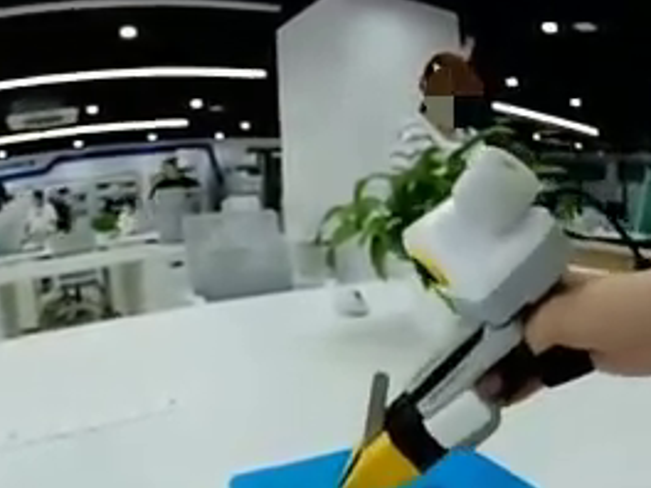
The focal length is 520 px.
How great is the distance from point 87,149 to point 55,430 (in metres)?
4.898

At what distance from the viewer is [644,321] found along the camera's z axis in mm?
218

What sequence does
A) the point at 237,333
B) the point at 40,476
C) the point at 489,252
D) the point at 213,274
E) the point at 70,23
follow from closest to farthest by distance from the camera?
the point at 489,252 < the point at 40,476 < the point at 237,333 < the point at 213,274 < the point at 70,23

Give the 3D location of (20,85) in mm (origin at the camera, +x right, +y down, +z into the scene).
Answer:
(-2836, -1700, 4249)

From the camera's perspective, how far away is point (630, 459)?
1.301 feet

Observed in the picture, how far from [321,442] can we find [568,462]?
236 millimetres

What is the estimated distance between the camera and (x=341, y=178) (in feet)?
10.769

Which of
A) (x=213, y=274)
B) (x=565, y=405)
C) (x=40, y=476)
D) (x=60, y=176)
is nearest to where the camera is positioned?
(x=40, y=476)

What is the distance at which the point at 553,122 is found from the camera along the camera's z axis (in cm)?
473.4

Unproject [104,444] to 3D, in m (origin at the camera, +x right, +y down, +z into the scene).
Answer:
(-0.227, 0.197, 0.467)

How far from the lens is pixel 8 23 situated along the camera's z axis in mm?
3321

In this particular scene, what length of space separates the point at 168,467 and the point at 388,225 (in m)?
0.497

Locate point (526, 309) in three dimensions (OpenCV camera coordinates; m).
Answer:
(0.102, 0.029, 0.248)

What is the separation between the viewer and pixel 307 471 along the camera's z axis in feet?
1.066

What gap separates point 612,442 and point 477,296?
328 millimetres

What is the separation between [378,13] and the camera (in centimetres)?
322.2

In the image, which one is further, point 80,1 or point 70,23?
point 70,23

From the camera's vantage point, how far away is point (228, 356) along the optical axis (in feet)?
2.507

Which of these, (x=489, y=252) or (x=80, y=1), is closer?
(x=489, y=252)

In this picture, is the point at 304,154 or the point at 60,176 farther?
the point at 60,176

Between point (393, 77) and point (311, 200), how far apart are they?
39.98 inches

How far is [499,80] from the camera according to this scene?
15.367ft

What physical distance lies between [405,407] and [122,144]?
5191 millimetres
